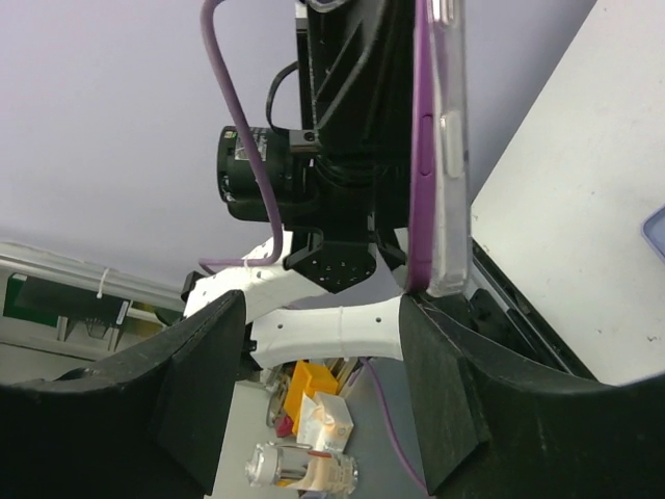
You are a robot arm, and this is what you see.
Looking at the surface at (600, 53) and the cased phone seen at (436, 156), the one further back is the surface at (600, 53).
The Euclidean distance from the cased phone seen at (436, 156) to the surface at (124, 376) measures 3.8 inches.
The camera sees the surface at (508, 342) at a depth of 19.9 inches.
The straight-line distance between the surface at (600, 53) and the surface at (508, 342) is 15.2 inches.
